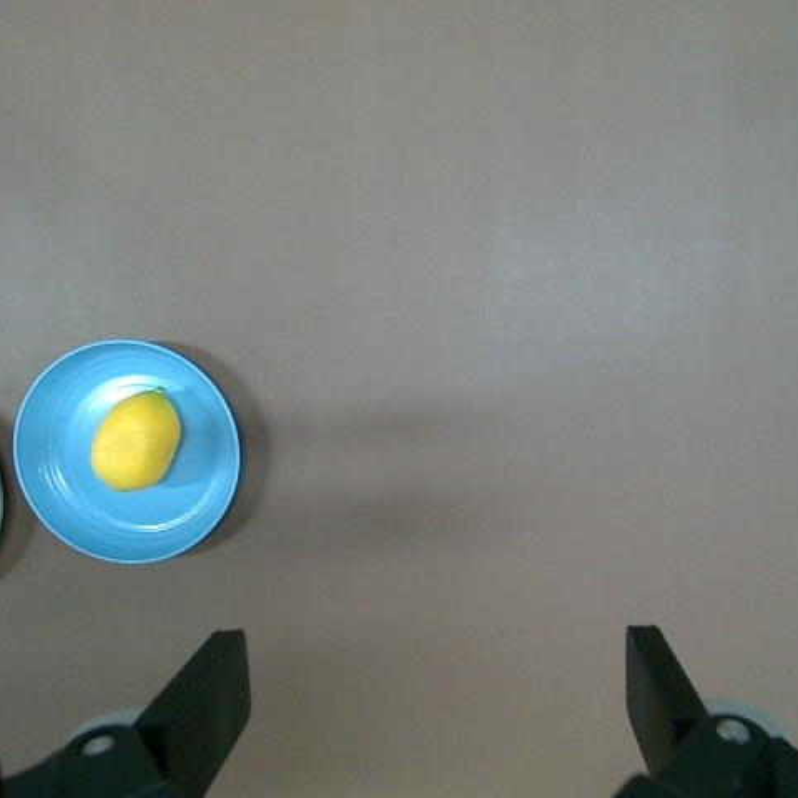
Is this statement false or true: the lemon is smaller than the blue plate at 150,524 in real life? True.
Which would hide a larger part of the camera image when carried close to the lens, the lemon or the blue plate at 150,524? The blue plate.
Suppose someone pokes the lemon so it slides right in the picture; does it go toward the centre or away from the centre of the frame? Toward the centre.
